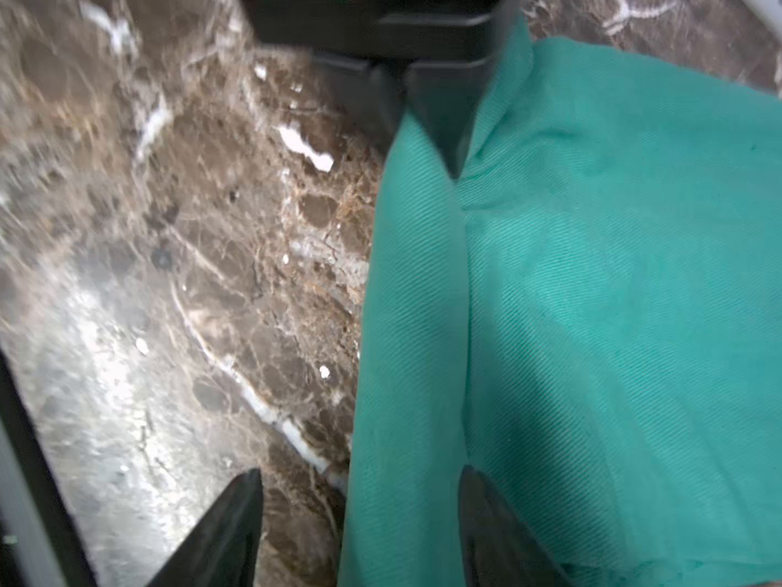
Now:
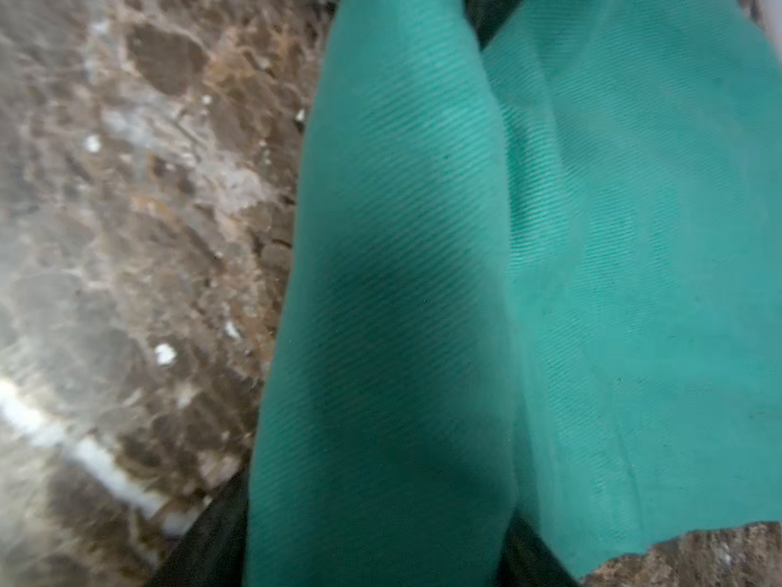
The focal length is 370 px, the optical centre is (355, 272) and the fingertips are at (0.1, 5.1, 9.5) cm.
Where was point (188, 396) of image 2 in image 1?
[338, 398]
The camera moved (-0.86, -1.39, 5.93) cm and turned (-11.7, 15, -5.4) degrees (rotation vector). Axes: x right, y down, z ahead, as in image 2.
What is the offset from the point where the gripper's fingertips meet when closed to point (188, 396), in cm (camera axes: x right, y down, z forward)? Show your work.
Same point in image 1: (338, 398)
Lens distortion: small
Without the rotation = (338, 398) rotated by (11.7, -15, 5.4) degrees = (232, 315)
Shift in y = 315 - 396 = -81 px
Pixels from centre = 315 - 272 = 43 px
Depth = (focal length · move down - pixels from centre · move ahead) / shift = (370 · (-1.39) - 43 · 5.93) / (-81) = (-514.3 - 254.99) / (-81) = -769.29 / (-81) = 9.5 cm
Right of the camera ≈ -4.3 cm
Down from the camera ≈ 3.0 cm
From the fingertips = (right, down, depth) - fingertips = (-4.3, 3.0, 9.5) - (0.1, 5.1, 9.5) = (-4.4, -2.1, 0.0) cm
Between the fingers? no
